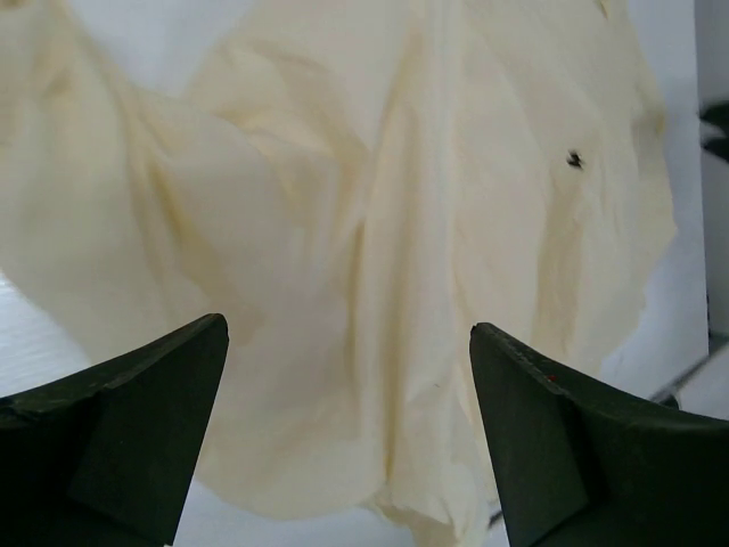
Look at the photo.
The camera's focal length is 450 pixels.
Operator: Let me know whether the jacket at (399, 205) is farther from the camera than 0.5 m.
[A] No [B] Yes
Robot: A
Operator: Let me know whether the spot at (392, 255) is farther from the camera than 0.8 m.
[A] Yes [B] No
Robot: B
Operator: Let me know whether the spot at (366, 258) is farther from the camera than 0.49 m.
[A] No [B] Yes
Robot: A
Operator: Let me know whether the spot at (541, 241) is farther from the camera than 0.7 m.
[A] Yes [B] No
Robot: B
